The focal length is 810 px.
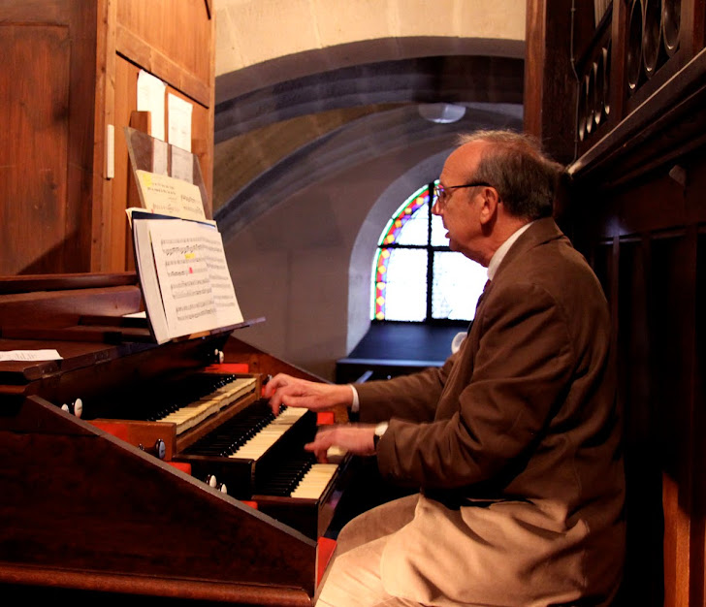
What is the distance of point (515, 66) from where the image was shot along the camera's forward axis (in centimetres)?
636

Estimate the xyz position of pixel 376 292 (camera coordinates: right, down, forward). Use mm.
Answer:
(300, -141, 10180)

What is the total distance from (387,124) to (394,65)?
7.29 feet

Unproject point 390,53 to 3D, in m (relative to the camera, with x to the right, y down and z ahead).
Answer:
(0.25, -1.66, 5.38)

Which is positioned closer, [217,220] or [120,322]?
[120,322]

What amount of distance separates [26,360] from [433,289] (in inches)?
338

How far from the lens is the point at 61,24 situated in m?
3.16

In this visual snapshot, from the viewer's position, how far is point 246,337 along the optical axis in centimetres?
922

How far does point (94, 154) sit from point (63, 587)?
187 centimetres

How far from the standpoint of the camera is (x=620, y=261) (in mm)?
2541

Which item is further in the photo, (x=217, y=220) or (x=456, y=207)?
(x=217, y=220)

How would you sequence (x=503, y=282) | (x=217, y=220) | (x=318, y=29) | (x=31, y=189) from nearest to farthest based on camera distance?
(x=503, y=282)
(x=31, y=189)
(x=318, y=29)
(x=217, y=220)

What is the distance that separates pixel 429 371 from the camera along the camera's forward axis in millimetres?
2768

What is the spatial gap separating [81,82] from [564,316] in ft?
7.25

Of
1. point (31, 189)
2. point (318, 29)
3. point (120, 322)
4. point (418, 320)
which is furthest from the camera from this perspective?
point (418, 320)

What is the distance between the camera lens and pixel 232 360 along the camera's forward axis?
3562 millimetres

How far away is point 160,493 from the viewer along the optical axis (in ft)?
5.51

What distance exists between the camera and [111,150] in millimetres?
3180

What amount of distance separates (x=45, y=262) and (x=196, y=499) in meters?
1.83

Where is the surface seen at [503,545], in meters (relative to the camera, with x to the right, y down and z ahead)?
(0.34, 0.55, 1.84)

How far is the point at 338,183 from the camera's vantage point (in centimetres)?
945

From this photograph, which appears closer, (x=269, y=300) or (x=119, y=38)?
(x=119, y=38)

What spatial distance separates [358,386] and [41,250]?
4.70ft
